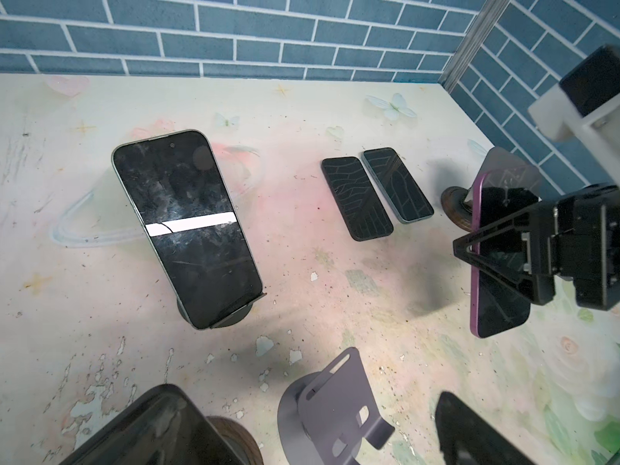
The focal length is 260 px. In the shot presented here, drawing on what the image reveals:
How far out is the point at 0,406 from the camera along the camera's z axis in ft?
0.65

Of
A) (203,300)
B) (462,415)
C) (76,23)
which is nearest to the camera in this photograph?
(462,415)

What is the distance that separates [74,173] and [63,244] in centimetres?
9.9

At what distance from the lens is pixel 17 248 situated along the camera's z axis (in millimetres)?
266

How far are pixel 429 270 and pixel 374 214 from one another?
0.366ft

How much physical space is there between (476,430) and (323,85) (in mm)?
622

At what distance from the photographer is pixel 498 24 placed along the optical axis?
0.66 m

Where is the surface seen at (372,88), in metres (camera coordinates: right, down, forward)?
(0.144, -0.307, 0.632)

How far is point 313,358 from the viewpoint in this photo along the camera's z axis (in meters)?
0.28

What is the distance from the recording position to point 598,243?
0.510 ft

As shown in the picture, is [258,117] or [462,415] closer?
[462,415]

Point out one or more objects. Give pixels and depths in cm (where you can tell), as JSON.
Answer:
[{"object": "purple phone", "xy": [501, 310], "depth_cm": 25.2}, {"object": "black stand", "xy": [240, 316]}]

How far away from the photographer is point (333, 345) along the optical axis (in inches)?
11.40

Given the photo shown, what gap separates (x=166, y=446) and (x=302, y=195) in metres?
0.34

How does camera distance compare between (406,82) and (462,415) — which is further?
(406,82)

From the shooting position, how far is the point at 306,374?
26.6 cm

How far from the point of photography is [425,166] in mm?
519

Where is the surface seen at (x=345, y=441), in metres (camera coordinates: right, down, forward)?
(0.027, 0.150, 0.189)
